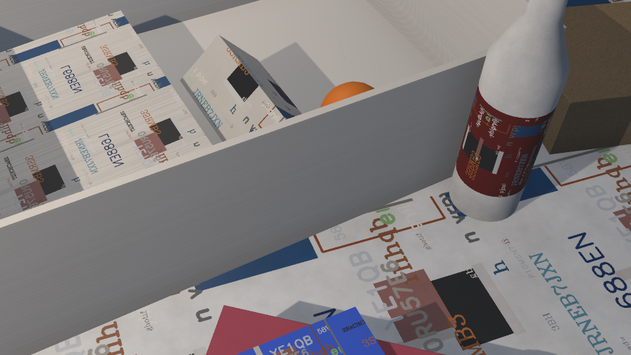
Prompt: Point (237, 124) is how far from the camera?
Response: Around 783mm.

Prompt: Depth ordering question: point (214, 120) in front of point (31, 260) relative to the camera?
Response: no

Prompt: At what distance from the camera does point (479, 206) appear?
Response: It's roughly 794mm from the lens.

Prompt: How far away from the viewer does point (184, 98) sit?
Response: The camera is 907mm from point (184, 98).

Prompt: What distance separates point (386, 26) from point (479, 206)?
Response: 342mm or so.

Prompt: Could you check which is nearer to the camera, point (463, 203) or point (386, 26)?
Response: I'd say point (463, 203).

